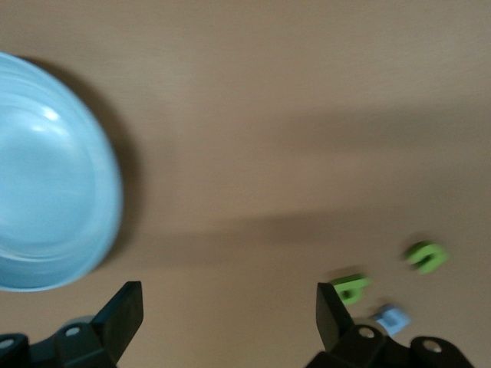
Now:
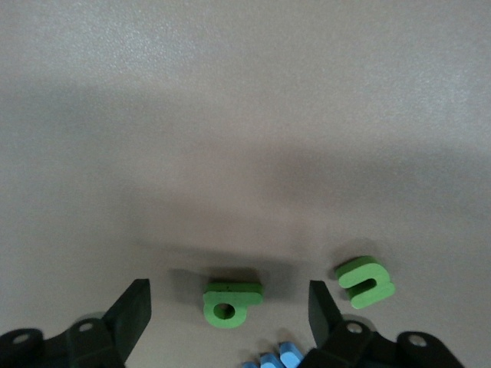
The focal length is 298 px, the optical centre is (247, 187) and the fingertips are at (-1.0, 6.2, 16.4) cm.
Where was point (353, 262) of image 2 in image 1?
[415, 247]
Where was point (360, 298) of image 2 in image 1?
[424, 267]
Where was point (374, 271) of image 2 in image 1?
[430, 249]
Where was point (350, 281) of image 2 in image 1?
[415, 259]
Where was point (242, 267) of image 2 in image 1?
[346, 267]
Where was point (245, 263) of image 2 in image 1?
[347, 263]
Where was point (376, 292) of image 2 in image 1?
[434, 261]
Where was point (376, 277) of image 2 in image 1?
[432, 253]
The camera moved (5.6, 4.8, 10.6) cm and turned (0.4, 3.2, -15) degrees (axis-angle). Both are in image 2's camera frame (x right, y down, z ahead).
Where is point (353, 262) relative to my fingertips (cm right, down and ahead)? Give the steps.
Match in image 1: (415, 247)
Lens distortion: small
With the camera's turn undone = (415, 247) rotated by (-0.4, -3.2, 15) degrees = (373, 286)
Shift in y = 286 - 262 = 24 px
Pixels from centre = 286 - 187 = 99 px
Depth = (focal length × move down - pixels from centre × move ahead) / shift = (298 × 4.8 - 99 × 10.6) / 24 = (1430.4 - 1049.4) / 24 = 381 / 24 = 15.9 cm
Right of the camera = (x - centre x) × depth / focal length = (353 - 247) × 15.9 / 298 = 5.7 cm
Down from the camera = (y - centre y) × depth / focal length = (262 - 187) × 15.9 / 298 = 4.0 cm
From the fingertips = (right, down, depth) - fingertips = (5.7, 4.0, 15.9) - (-1.0, 6.2, 16.4) = (6.7, -2.2, -0.5) cm
Between the fingers? no
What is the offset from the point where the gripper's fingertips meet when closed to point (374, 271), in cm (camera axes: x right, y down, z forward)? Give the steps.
Match in image 1: (430, 249)
Lens distortion: small, but there's too little parallax to triangulate reliably
Depth by eye ≈ 15.0 cm
Right of the camera = (x - centre x) × depth / focal length = (374 - 247) × 15.0 / 298 = 6.4 cm
Down from the camera = (y - centre y) × depth / focal length = (271 - 187) × 15.0 / 298 = 4.2 cm
From the fingertips = (right, down, depth) - fingertips = (6.4, 4.2, 15.0) - (-1.0, 6.2, 16.4) = (7.4, -2.0, -1.4) cm
Between the fingers? no
